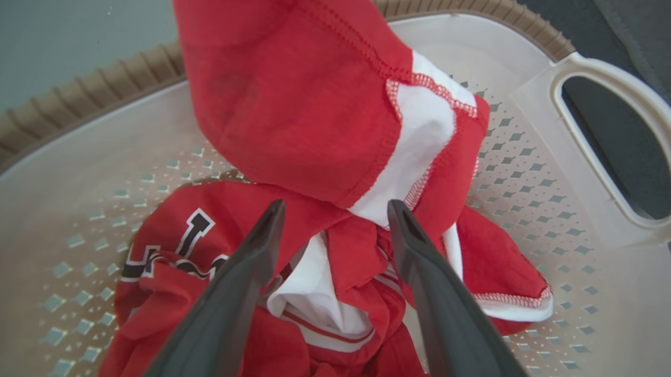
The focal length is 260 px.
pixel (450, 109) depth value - 11 centimeters
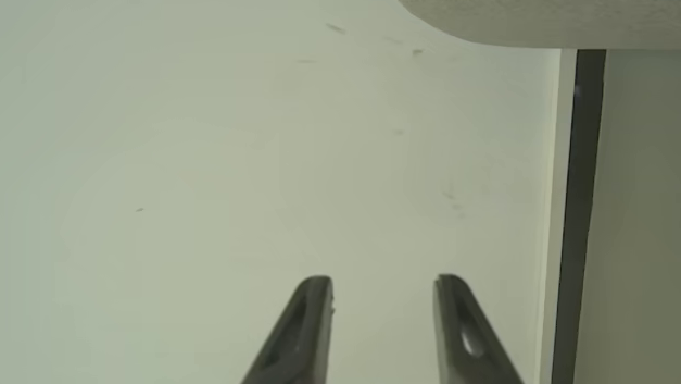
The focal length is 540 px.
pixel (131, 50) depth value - 61 centimeters
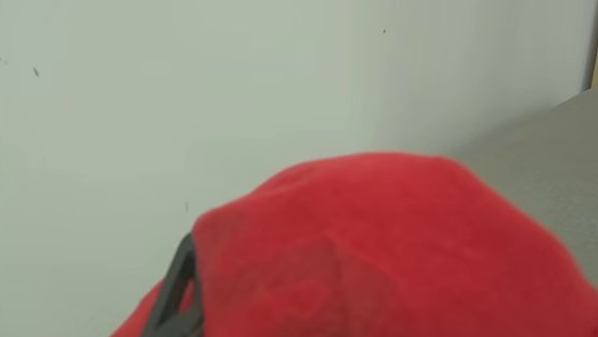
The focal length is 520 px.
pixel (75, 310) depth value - 59 centimeters
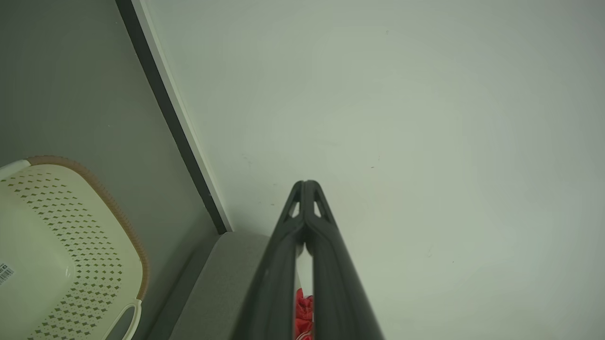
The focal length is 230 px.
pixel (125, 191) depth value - 54 centimeters
